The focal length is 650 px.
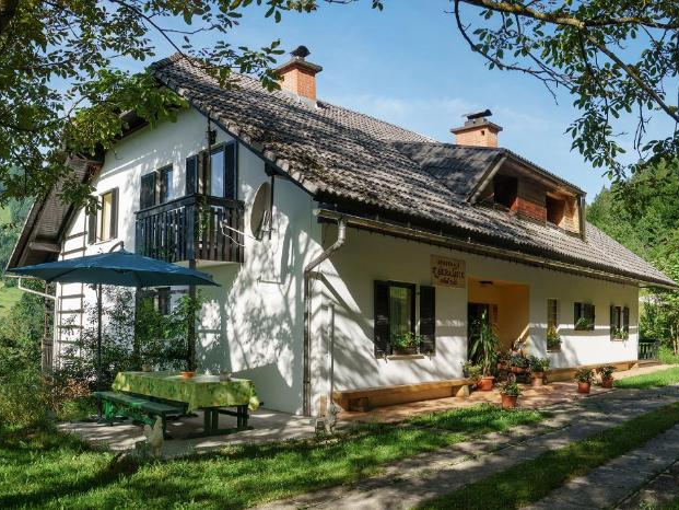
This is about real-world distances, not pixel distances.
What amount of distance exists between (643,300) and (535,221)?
13469 millimetres

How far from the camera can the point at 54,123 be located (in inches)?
355

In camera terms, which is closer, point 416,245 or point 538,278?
point 416,245

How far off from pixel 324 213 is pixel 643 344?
16383 mm

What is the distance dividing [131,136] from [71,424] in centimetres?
777

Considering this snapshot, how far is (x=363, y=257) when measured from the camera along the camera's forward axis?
1089 centimetres

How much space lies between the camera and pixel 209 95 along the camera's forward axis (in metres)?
12.3

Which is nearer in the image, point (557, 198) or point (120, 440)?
point (120, 440)

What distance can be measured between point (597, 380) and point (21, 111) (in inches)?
513

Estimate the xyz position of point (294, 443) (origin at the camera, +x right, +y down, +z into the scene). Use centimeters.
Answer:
(-53, 230, 797)

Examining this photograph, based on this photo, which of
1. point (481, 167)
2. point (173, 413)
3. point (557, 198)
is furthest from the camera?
point (557, 198)

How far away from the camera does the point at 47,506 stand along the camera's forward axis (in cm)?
545

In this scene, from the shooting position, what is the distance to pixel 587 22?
508 centimetres

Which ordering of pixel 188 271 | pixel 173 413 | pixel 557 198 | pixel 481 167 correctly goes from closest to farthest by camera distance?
pixel 173 413 → pixel 188 271 → pixel 481 167 → pixel 557 198

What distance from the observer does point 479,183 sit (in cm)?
1418

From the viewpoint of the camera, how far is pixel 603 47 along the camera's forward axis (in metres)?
5.09

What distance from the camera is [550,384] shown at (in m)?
14.6

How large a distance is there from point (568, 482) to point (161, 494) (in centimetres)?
365

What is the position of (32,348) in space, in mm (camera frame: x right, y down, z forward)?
(-6711, 2054, 14883)

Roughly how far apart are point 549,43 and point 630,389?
974 cm

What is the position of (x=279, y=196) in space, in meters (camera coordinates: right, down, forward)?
(-1.01, -1.00, 11.21)

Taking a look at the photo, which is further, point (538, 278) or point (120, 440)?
point (538, 278)

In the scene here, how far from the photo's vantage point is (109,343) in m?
12.4
